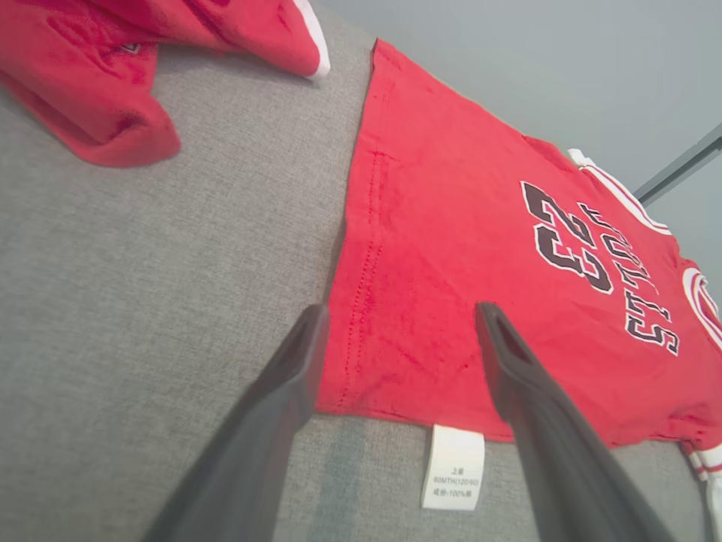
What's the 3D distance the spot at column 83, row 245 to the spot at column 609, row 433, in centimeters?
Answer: 24.5 centimeters
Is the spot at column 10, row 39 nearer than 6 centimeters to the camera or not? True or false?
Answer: false
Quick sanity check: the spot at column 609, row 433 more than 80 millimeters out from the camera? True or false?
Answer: true
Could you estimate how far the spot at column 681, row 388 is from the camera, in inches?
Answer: 8.4 inches
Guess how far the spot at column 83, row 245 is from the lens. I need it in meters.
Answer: 0.134 meters
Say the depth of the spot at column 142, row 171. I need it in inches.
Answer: 6.1 inches
